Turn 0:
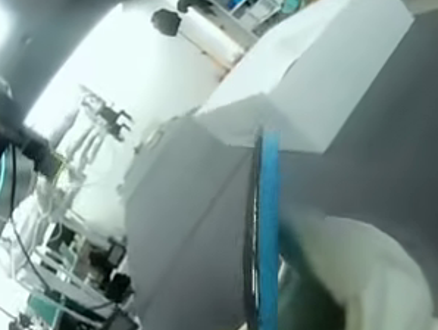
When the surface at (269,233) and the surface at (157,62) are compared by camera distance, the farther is the surface at (157,62).
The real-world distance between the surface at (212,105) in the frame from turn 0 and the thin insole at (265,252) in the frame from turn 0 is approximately 50.8 centimetres.
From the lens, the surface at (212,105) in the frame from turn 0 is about 58.4 centimetres away.
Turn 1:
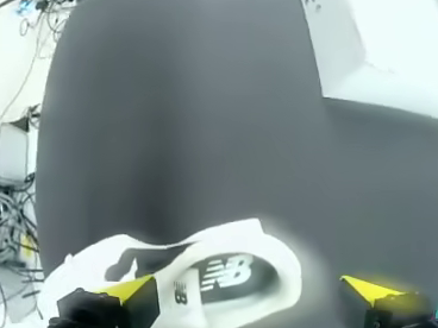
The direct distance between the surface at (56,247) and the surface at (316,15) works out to 48.0 centimetres.
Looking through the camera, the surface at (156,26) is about 31.7 centimetres away.
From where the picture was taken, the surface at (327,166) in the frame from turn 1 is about 30.6 centimetres away.
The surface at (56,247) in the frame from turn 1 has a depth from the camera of 25.5 centimetres.
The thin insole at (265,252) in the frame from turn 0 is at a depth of 9.8 centimetres.
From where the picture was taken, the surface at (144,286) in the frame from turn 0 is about 60.6 centimetres away.
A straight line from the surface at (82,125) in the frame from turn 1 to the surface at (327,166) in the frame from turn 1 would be 32.0 centimetres long.
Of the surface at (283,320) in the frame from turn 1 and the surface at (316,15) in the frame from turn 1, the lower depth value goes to the surface at (283,320) in the frame from turn 1.
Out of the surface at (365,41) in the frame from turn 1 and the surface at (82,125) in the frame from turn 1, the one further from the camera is the surface at (82,125) in the frame from turn 1.
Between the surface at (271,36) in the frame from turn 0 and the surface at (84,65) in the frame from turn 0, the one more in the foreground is the surface at (271,36) in the frame from turn 0.
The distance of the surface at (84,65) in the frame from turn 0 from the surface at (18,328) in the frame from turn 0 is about 363.3 centimetres.
